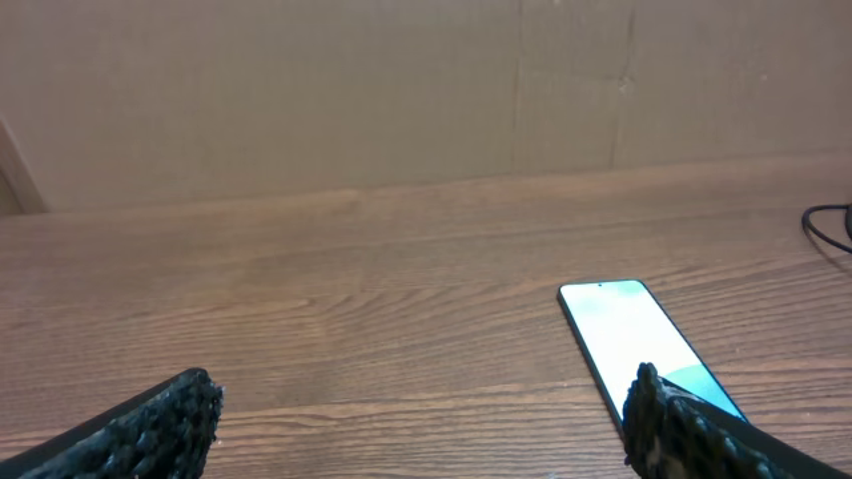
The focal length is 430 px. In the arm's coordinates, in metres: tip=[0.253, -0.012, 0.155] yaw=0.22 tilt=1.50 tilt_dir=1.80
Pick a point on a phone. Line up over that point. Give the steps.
Phone: pixel (629, 334)
Going straight down, the gripper lands: below the image
Error right in the image ~ 0.145 m
Error up in the image ~ 0.182 m
Image right, in the arm's axes = (cos(yaw), sin(yaw)) = (cos(0.22), sin(0.22)) = (0.976, 0.218)
Image up, in the arm's axes = (-sin(yaw), cos(yaw)) = (-0.218, 0.976)
Move = error right * image right + error up * image up = 0.145 * (0.976, 0.218) + 0.182 * (-0.218, 0.976) = (0.102, 0.209) m
Target = tip + move = (0.253, -0.012) + (0.102, 0.209) = (0.355, 0.197) m
Length of the move = sqrt(0.102**2 + 0.209**2) = 0.233 m
Lined up already (within 0.02 m)? 0.233 >= 0.02, so no
